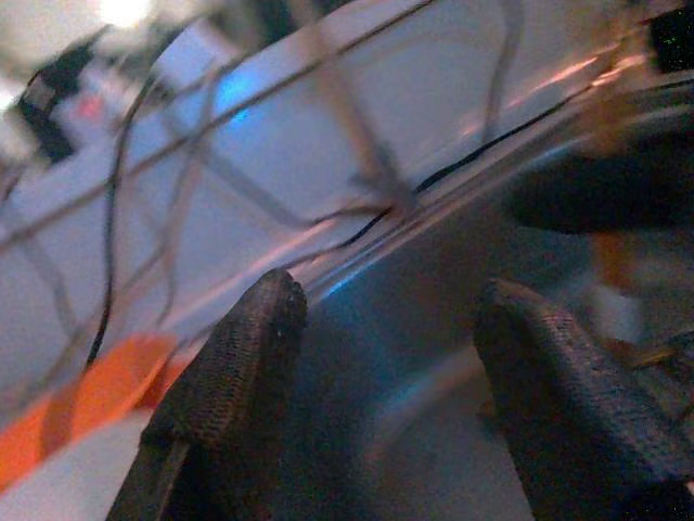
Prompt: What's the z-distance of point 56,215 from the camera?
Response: Roughly 0.450 m from the viewpoint.

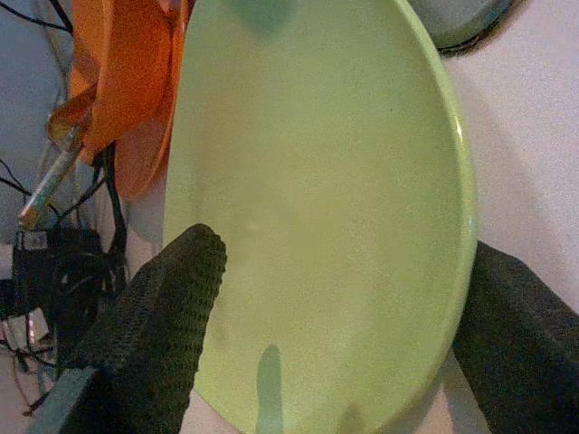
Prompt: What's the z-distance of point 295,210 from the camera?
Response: Roughly 0.152 m from the viewpoint.

